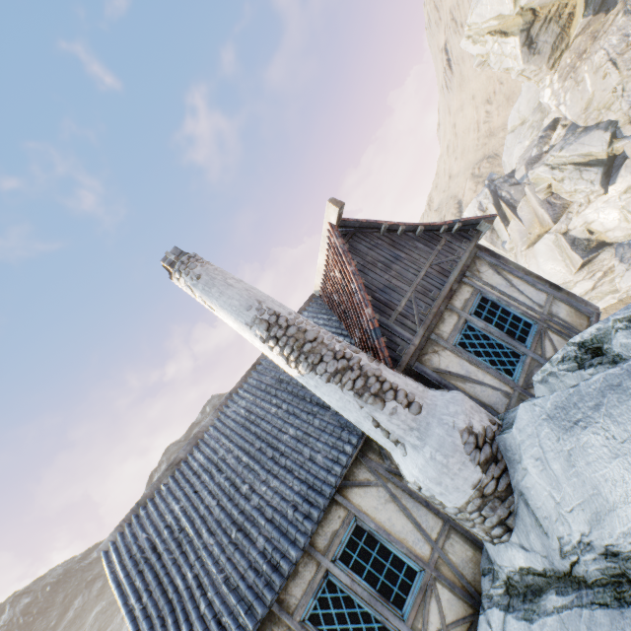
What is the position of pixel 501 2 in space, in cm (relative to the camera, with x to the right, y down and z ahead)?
(1433, -2414, 2433)

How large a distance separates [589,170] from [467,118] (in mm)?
44670

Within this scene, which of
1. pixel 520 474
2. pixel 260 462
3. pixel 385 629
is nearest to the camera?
pixel 520 474

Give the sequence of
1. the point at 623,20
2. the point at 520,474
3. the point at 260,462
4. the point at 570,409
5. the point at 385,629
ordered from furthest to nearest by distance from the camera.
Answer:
the point at 623,20 → the point at 260,462 → the point at 385,629 → the point at 520,474 → the point at 570,409

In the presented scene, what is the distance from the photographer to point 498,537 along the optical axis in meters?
4.45

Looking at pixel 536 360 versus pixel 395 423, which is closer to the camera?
pixel 395 423

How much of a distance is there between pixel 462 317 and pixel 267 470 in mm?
4940

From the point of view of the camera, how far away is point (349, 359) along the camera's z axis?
5.29 metres

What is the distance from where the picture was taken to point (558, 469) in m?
3.71

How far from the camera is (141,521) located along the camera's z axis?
257 inches

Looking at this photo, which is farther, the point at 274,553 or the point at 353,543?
the point at 353,543

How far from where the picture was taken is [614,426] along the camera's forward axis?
10.6 ft

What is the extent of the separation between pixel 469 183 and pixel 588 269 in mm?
30236

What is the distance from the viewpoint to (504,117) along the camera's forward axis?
45844 millimetres

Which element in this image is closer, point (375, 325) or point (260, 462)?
point (375, 325)

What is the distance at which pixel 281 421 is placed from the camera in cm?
665

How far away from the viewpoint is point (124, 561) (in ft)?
19.7

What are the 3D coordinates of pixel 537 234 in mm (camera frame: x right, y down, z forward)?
(19082, -6981, 27078)

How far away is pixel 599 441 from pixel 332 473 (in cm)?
359

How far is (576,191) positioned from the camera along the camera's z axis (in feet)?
76.0

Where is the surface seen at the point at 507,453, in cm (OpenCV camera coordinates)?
(270, 193, 444)

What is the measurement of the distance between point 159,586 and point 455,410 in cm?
571

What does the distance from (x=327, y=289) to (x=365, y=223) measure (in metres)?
2.15
